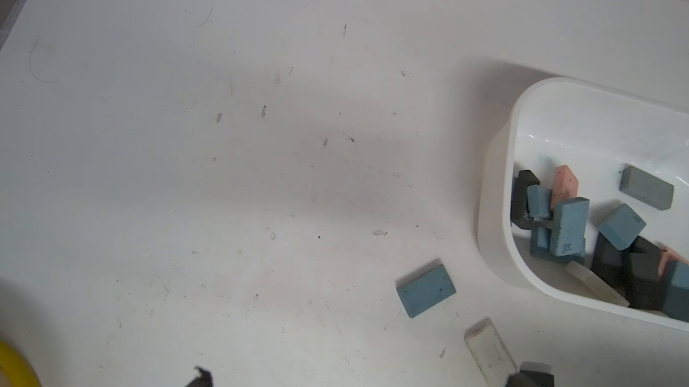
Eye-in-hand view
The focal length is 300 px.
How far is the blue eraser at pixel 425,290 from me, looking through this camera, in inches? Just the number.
9.8
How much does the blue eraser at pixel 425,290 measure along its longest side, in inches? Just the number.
1.8
